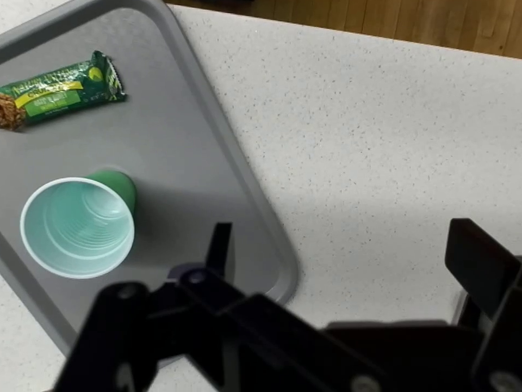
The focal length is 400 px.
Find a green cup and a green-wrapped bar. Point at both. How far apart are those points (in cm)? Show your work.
Green cup: at (78, 228), depth ≈ 39.7 cm
Green-wrapped bar: at (53, 92), depth ≈ 40.0 cm
Offset across the image ≈ 13.9 cm
Depth offset = 40.0 - 39.7 = 0.3 cm
Straight-line distance = √(offset across the image² + depth offset²) = √(13.9² + 0.3²) = 13.9 cm
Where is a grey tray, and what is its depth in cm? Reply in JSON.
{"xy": [170, 142], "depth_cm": 45.0}
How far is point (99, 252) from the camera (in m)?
0.376
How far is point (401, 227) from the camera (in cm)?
52.2
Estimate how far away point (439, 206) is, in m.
0.523
